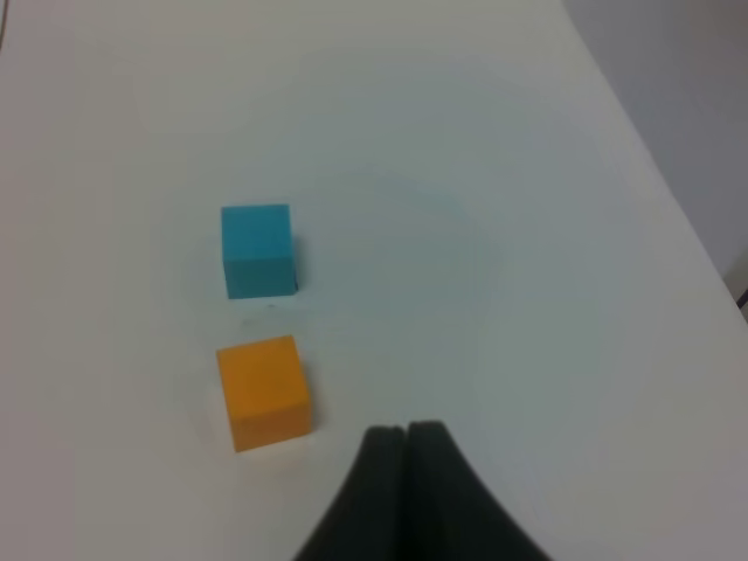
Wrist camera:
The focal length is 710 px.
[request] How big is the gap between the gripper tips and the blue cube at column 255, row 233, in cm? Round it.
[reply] about 31 centimeters
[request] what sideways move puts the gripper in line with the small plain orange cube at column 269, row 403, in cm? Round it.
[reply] left: 5 centimeters
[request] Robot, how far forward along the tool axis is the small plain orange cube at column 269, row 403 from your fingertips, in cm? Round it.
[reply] about 20 centimeters
